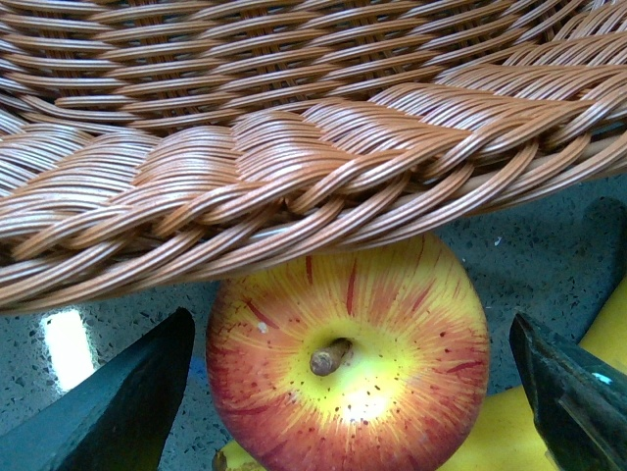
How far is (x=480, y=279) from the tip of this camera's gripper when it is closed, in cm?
8.1

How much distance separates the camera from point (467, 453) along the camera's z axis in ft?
0.41

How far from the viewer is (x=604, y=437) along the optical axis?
0.07 meters

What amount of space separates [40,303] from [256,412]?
0.159ft

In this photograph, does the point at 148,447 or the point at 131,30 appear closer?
the point at 148,447

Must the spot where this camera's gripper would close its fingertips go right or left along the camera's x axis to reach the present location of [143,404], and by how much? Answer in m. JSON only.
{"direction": "left", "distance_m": 0.042}

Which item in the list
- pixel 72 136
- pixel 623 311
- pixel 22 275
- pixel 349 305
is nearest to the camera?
pixel 22 275

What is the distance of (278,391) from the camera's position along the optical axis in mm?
86

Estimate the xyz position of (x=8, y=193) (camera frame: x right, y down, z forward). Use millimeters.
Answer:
(-64, -10, 82)

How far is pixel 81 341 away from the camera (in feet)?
0.45

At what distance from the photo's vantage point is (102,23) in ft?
0.38

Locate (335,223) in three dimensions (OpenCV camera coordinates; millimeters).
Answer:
(4, -3, 70)

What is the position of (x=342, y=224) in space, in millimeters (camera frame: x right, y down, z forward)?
(5, -3, 69)

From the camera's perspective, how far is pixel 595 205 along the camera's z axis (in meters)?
0.16

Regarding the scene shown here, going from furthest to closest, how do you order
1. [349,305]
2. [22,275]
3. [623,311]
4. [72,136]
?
[623,311], [72,136], [349,305], [22,275]

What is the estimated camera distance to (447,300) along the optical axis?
86mm

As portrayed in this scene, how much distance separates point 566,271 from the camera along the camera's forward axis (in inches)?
6.39

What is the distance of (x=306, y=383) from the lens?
0.09m

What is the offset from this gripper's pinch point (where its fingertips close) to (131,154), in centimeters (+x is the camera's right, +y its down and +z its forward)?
(-5.8, -4.5, 0.3)

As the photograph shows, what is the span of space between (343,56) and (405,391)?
0.334ft

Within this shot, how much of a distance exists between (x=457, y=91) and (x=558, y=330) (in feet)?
0.38

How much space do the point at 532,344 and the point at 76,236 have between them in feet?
0.32

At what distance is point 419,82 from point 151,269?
0.11 m

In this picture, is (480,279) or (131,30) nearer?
(131,30)

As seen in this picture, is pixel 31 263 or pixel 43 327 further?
pixel 43 327

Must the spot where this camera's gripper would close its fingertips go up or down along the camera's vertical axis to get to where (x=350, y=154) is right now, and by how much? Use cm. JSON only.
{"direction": "up", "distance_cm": 4.0}

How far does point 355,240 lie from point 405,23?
94 millimetres
